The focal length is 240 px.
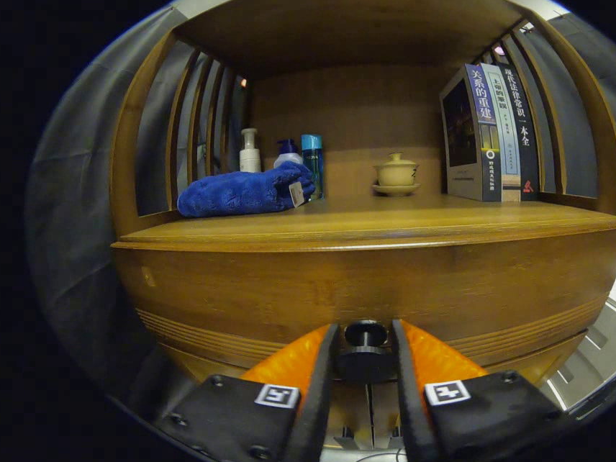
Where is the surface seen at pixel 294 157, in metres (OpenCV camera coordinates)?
(-0.033, -0.170, 0.465)

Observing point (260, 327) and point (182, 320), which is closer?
point (260, 327)

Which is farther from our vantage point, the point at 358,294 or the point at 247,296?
the point at 247,296

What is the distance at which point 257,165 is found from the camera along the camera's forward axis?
0.510 meters

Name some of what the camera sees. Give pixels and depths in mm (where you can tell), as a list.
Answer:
- blue-capped bottle [287,152]: 473 mm
- lidded tea bowl [396,174]: 392 mm
- drawer [358,287]: 146 mm
- counter [372,226]
- tall teal bottle [313,162]: 458 mm
- white pump bottle [250,152]: 492 mm

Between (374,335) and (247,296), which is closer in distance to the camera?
(374,335)

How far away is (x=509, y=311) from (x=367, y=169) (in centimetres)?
43.8

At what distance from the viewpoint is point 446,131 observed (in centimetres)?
37.8

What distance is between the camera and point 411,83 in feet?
1.367

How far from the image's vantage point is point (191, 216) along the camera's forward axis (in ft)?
1.090

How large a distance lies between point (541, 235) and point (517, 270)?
36mm

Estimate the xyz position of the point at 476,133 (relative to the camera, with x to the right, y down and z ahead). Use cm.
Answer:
(22.9, -16.5, 24.4)

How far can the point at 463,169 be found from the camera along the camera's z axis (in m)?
0.314

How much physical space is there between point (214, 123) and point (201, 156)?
0.274 feet

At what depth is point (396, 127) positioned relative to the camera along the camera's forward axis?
0.454m

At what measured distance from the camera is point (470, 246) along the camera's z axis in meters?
0.123

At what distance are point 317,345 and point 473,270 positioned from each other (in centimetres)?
11.4

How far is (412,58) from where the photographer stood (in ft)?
1.211
